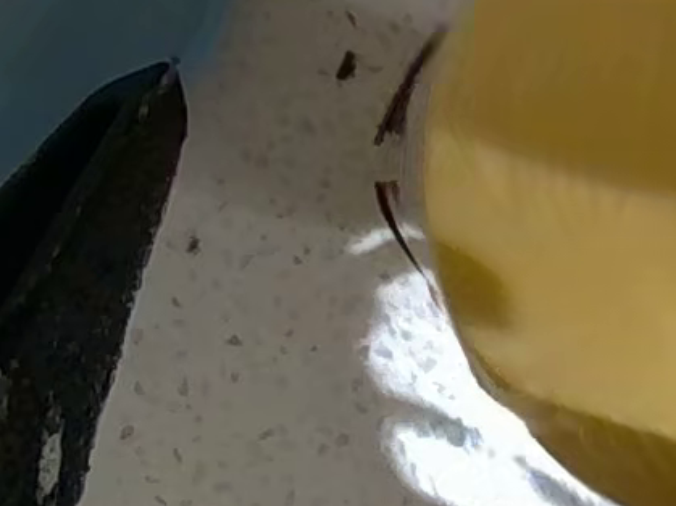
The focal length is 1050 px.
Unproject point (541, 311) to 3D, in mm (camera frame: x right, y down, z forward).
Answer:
(16, 5, 82)

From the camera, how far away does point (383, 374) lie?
0.273m

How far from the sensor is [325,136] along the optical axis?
270 mm

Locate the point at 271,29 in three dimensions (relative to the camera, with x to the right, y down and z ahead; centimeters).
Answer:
(-1.6, -5.7, 26.7)

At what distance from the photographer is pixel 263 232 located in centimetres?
27.0

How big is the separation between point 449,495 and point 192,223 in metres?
0.096

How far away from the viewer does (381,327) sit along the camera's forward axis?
273mm

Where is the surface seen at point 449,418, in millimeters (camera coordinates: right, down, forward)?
(30, 42, 275)

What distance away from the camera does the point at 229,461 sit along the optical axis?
0.901ft

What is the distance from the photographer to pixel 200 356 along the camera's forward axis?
10.72 inches

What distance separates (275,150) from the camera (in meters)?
0.269

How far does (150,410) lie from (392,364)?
6.1cm

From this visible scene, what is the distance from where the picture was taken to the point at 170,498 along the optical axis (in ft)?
0.903

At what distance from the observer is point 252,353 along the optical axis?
273mm
